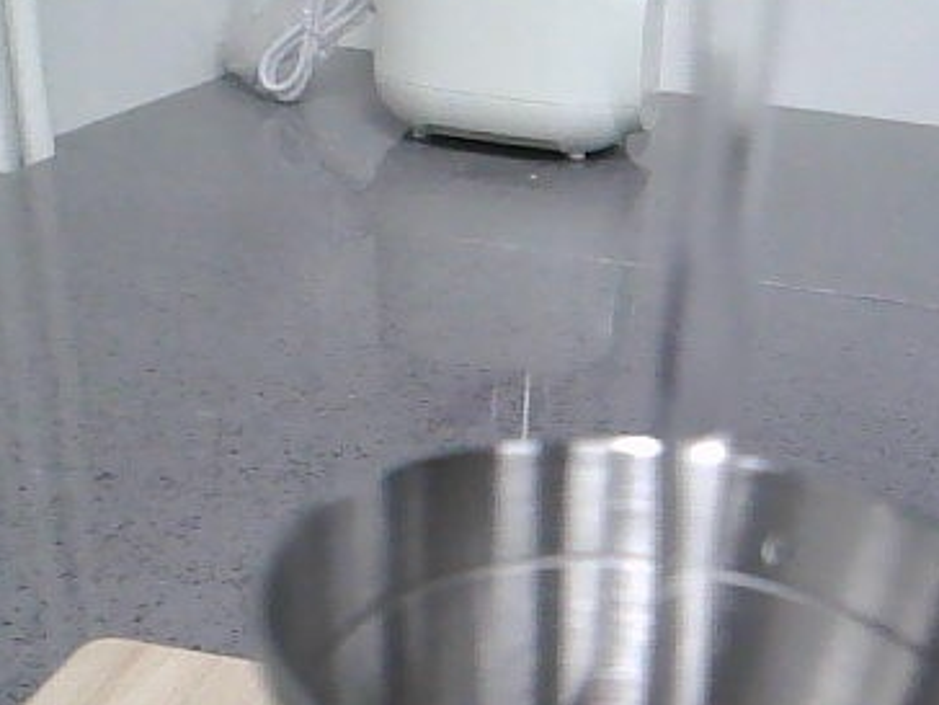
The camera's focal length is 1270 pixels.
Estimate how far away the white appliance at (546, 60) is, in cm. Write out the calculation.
True size: about 20.8 cm
Opposite edges: (375, 60), (659, 60)
Size in the image = 659 - 375 = 284 px
Distance from the camera = focal length * true size / size in the image = 1270 * 20.8 / 284 = 93.0 cm
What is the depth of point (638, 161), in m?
0.978
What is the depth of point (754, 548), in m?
0.099
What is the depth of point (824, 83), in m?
1.221
